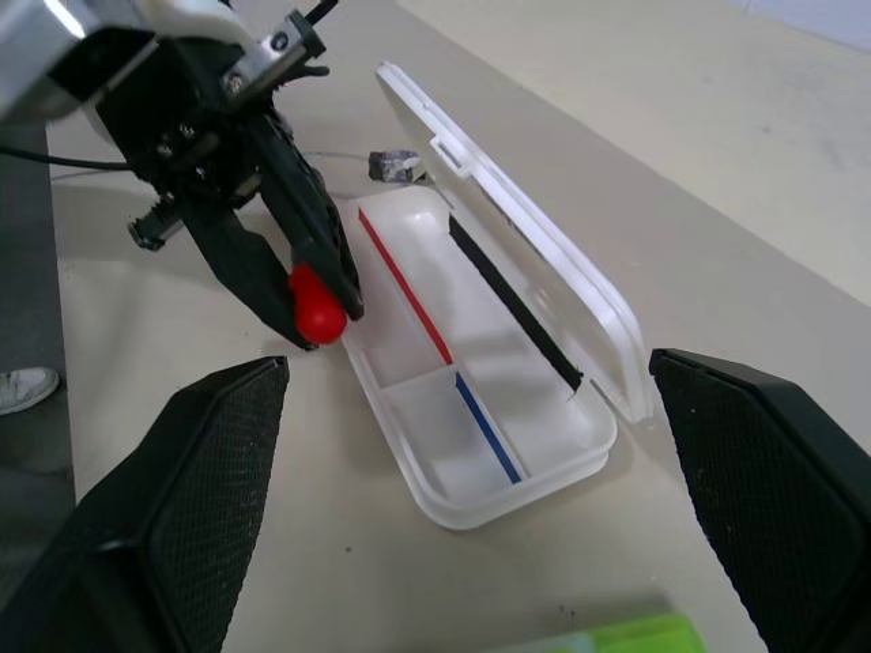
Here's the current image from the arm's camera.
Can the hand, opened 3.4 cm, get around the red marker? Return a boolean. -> True
